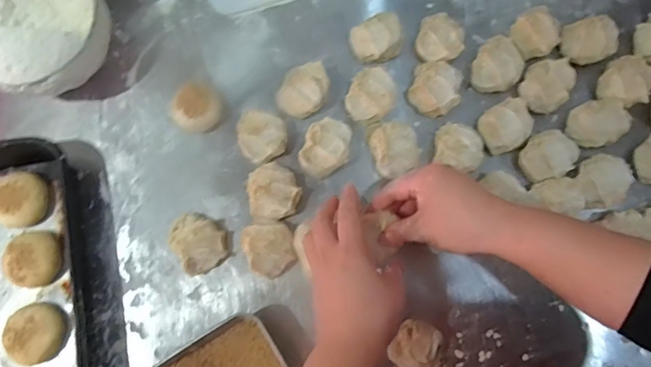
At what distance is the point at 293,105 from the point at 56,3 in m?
0.29

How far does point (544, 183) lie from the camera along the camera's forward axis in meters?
0.49

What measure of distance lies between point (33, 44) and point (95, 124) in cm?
11.4

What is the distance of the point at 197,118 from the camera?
1.658ft

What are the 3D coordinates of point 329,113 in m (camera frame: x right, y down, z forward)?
(0.004, -0.080, 0.537)

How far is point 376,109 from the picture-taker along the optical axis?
50.9 centimetres

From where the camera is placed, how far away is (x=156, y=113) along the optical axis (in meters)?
0.54

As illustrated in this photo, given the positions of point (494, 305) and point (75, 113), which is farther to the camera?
point (75, 113)

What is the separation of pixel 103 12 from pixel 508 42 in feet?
1.43

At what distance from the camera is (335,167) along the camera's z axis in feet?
1.63

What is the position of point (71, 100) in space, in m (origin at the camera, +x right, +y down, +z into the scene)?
(-0.293, -0.096, 0.545)

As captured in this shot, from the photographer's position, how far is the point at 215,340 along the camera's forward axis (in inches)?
18.56

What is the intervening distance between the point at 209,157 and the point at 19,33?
0.21 metres

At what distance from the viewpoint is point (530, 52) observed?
1.731 feet

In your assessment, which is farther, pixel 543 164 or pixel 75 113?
pixel 75 113

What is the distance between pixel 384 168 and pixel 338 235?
11.9cm

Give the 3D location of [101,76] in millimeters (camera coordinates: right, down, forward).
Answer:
(-260, -124, 551)

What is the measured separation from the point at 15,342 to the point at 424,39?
52.6 centimetres

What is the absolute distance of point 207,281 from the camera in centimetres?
50.2

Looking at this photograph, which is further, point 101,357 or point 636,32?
point 636,32

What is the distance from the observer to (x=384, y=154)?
1.614ft
